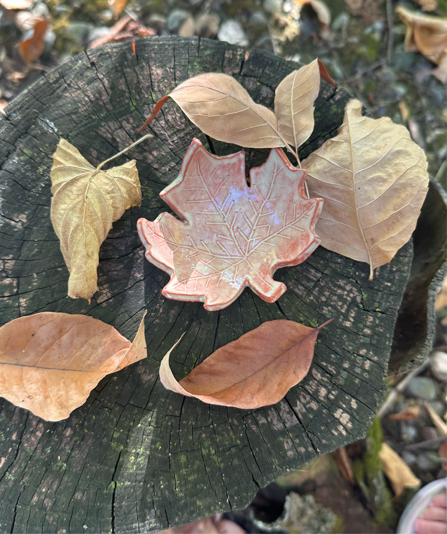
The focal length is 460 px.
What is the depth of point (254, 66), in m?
0.26
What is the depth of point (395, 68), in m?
0.42
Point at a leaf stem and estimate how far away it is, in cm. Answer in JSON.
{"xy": [125, 150], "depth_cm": 25.0}
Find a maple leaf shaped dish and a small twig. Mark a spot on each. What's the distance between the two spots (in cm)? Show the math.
Maple leaf shaped dish: pixel (230, 227), depth ≈ 26.2 cm
Small twig: pixel (400, 388), depth ≈ 39.2 cm
Difference in the image plane ≈ 19.4 cm
Depth difference = 39.2 − 26.2 = 13.0 cm
Total distance = √(difference in the image plane² + depth difference²) = √(19.4² + 13.0²) = 23.4 cm
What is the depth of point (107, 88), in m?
0.26
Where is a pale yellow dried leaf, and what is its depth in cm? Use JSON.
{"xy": [368, 187], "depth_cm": 24.2}
